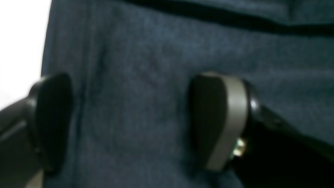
Which is nearest the camera out of point <206, 147> and the T-shirt seen at <199, 36>? point <206, 147>
Which one's nearer, point <45, 157> or point <140, 62>? point <45, 157>
Please give distance of the T-shirt seen at <199, 36> from point <172, 187>. Report lengths in cm. Leave out the unit. 7.6
How far away from the viewer does point <135, 89> sit in cm? Leave out the unit. 10.9
